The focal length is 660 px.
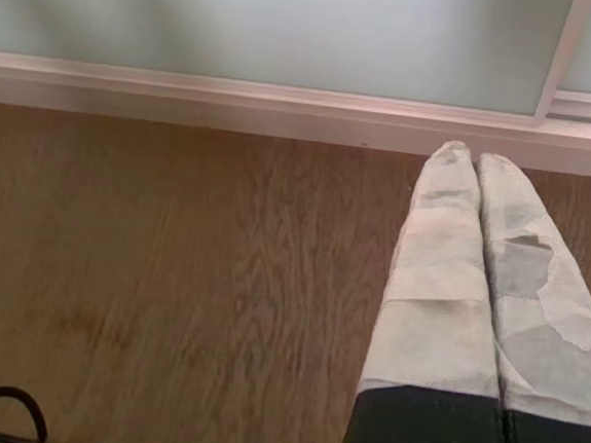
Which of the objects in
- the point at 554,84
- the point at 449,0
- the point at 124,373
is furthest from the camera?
the point at 124,373

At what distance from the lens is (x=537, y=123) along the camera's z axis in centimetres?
69.9

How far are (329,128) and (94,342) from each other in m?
0.349

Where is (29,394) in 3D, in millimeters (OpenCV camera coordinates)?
(-267, 177, 735)

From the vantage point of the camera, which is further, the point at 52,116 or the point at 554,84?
the point at 52,116

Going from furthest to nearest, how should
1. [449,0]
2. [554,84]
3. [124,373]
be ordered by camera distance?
[124,373] > [554,84] > [449,0]

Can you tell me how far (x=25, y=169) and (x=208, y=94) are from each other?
24.1 centimetres

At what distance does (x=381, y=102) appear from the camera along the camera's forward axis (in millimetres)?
743

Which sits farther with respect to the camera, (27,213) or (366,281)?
(27,213)

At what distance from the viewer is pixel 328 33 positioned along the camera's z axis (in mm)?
654

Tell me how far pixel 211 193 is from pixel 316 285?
6.71 inches

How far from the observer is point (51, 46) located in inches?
31.24

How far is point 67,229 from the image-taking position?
808 millimetres

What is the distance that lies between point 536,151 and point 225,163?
14.60 inches

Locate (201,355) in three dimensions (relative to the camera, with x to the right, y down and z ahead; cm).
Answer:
(-9.4, 14.1, 72.8)

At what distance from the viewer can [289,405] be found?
2.277 ft

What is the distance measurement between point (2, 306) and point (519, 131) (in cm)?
60.0

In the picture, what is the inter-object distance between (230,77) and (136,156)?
0.158 metres

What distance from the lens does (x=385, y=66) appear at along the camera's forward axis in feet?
2.230

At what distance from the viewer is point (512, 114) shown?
2.288ft

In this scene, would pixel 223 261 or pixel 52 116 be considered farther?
pixel 52 116

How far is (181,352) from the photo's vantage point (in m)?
0.732

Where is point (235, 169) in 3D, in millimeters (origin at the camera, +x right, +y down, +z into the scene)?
(-67, -63, 813)
